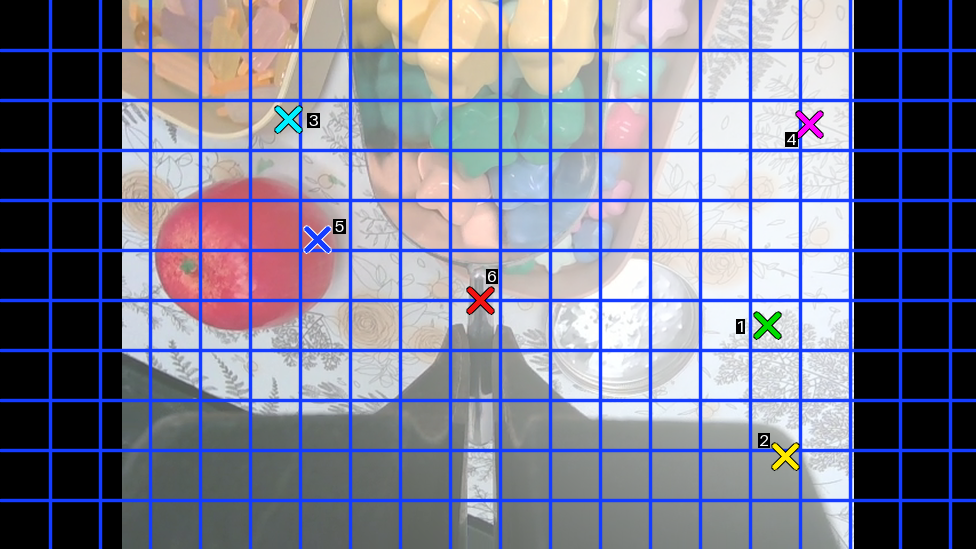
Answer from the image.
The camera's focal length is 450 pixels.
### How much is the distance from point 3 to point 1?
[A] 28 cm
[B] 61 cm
[A] 28 cm

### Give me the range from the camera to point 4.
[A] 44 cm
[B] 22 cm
[B] 22 cm

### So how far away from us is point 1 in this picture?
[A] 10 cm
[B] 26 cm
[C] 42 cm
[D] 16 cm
[B] 26 cm

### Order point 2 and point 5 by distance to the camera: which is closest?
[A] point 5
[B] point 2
[B] point 2

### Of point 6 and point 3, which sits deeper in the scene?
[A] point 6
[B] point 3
[B] point 3

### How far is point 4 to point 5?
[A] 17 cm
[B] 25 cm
[B] 25 cm

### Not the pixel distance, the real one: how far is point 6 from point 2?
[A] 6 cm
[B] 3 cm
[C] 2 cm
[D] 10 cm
[D] 10 cm

